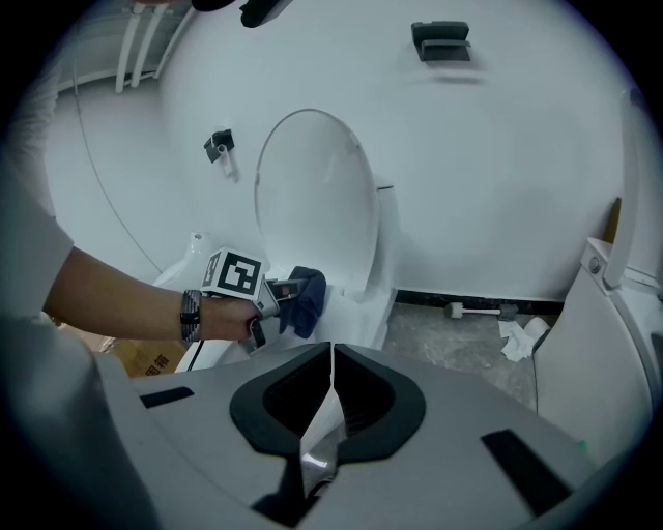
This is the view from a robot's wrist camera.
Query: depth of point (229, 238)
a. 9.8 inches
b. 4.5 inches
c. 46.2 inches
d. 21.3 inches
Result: c
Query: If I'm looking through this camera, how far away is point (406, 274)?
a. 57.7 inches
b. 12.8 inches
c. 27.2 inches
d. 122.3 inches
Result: c
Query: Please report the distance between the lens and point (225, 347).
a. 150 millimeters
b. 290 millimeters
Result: b
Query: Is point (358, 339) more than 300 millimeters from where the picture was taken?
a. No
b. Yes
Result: a
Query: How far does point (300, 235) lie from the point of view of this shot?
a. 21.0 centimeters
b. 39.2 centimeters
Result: b
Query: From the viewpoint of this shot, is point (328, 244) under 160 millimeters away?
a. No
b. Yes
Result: a
